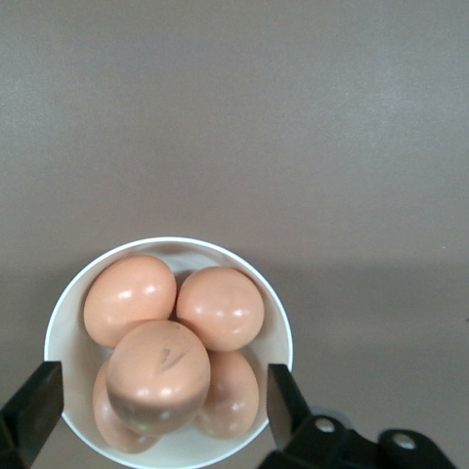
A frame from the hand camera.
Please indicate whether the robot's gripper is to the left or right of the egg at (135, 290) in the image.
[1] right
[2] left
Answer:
1
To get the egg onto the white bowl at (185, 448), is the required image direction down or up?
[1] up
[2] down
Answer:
2
